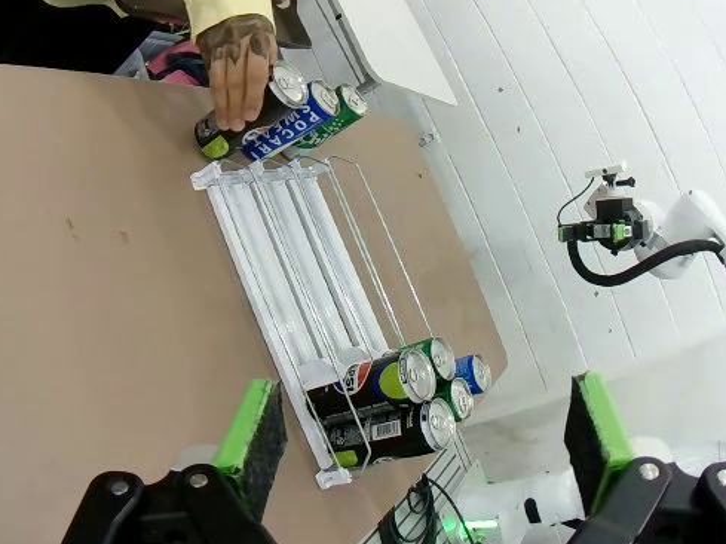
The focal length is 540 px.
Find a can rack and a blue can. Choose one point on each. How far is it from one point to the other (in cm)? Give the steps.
Can rack: at (303, 284), depth ~ 65.8 cm
Blue can: at (263, 143), depth ~ 62.7 cm
Gap across the image ~ 17.6 cm
Depth gap = 65.8 - 62.7 = 3.1 cm
Total distance = sqrt(gap across the image**2 + depth gap**2) = sqrt(17.6**2 + 3.1**2) = 17.9 cm
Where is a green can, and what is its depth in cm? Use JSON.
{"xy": [352, 101], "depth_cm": 67.8}
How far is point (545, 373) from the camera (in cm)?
204.8
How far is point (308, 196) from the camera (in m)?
0.740
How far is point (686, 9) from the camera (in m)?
1.636
